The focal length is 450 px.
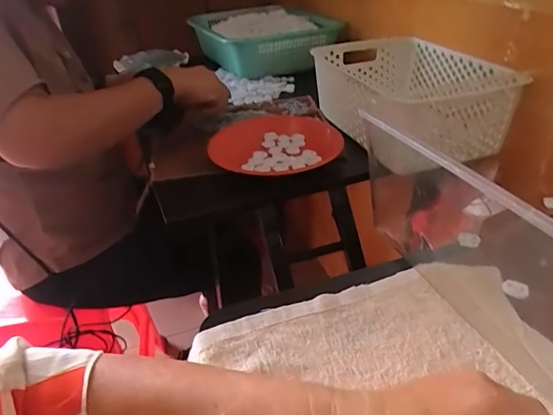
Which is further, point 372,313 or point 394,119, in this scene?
point 394,119

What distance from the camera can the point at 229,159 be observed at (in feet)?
2.08

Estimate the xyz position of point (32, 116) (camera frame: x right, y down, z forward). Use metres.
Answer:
(-0.319, -0.119, 0.593)

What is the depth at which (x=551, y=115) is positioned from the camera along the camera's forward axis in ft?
1.85

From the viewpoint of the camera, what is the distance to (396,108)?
56.9cm

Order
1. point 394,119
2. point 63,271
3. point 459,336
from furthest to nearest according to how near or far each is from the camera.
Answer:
point 63,271
point 394,119
point 459,336

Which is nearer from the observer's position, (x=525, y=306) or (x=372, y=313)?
(x=372, y=313)

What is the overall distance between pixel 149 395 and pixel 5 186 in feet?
1.88

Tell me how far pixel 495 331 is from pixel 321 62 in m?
0.56

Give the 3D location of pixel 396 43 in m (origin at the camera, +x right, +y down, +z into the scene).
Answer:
(0.214, -0.293, 0.811)

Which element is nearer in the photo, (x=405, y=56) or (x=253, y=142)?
(x=253, y=142)

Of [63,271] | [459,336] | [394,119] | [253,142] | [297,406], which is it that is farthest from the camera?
[63,271]

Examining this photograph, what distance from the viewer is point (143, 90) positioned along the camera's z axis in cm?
65.7

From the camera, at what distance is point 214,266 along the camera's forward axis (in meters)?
0.84

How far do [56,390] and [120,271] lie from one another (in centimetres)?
53.6

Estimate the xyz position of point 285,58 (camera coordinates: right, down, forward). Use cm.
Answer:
(2.1, -35.0, 106.6)

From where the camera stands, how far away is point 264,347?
380 mm

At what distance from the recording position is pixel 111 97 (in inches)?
24.36

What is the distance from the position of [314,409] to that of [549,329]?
0.30 metres

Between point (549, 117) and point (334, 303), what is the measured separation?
0.38 metres

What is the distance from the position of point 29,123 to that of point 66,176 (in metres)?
0.14

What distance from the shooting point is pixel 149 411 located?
0.887 feet

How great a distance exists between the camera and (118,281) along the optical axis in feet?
2.66
